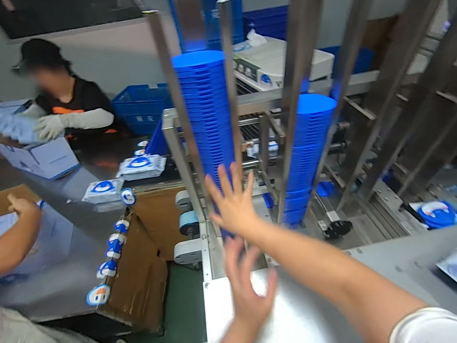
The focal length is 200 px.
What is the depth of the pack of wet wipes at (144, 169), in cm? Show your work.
Opposite edges: (117, 172), (165, 164)
Actual span ≈ 24.8 cm
Apparent span = √((165 − 117)² + (172 − 164)²) = 49 px
Depth = focal length × actual span ÷ apparent span = 200 × 24.8 ÷ 49 = 101.2 cm
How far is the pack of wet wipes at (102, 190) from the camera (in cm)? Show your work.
Opposite edges: (82, 200), (123, 180)
Actual span ≈ 24.7 cm
Apparent span = √((123 − 82)² + (200 − 180)²) = 46 px
Depth = focal length × actual span ÷ apparent span = 200 × 24.7 ÷ 46 = 107.4 cm
